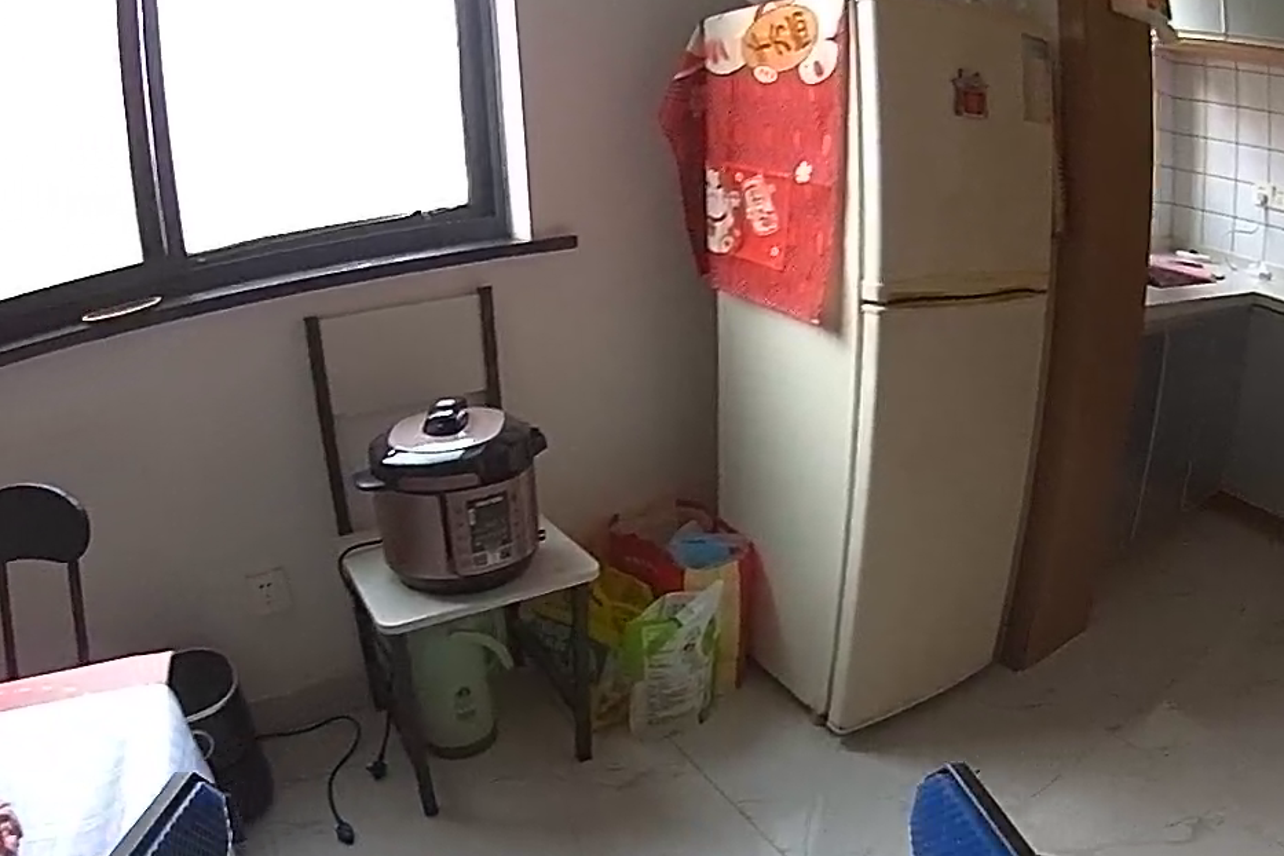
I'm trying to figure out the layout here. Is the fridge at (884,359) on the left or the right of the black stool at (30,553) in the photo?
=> right
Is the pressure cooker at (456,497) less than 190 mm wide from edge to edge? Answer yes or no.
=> no
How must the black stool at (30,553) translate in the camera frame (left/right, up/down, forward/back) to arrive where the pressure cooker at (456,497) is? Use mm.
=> right: 623 / up: 84 / forward: 200
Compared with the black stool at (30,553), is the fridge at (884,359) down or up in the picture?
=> up
